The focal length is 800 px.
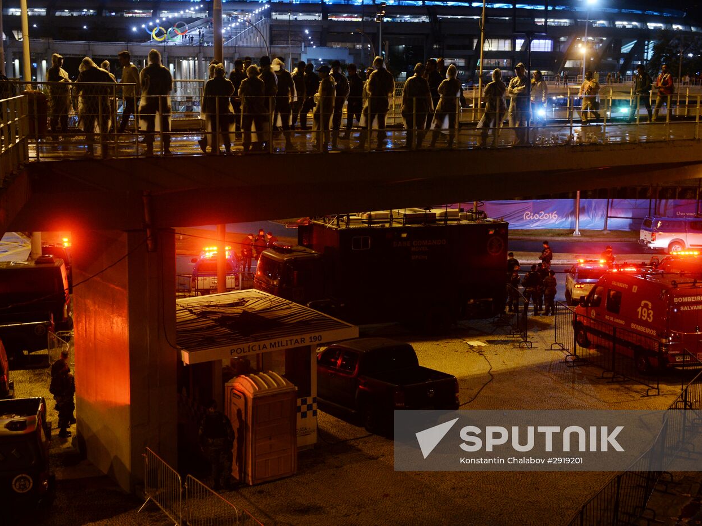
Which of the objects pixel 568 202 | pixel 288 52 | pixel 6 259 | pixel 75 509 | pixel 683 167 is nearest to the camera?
pixel 75 509

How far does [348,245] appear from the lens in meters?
20.2

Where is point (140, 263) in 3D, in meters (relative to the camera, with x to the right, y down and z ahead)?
(-3.11, 0.01, 11.91)

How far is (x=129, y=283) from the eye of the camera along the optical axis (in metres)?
11.8

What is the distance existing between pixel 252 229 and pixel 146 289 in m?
30.0

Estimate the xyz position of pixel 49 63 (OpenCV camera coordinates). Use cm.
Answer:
(-2130, -1411, 5703)

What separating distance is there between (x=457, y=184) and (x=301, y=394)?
16.1 ft

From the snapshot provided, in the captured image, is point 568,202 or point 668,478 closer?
point 668,478

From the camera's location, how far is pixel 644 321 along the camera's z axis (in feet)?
59.5

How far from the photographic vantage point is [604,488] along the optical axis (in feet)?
32.2

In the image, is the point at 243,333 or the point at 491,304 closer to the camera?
the point at 243,333

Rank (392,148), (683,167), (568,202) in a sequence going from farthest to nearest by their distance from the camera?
(568,202) → (683,167) → (392,148)

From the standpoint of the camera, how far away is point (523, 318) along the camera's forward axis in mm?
22180

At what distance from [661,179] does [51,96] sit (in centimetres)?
1389

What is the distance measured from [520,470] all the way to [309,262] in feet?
30.5

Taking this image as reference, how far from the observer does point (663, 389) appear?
680 inches

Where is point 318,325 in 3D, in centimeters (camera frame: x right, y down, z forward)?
(-55, 108, 1371)

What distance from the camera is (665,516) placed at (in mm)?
11131

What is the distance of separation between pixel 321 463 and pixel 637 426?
611 centimetres

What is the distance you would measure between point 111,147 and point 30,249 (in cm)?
2533

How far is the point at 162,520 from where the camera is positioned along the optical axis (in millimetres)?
11152

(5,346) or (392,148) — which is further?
(5,346)

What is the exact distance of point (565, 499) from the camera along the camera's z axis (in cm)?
1183
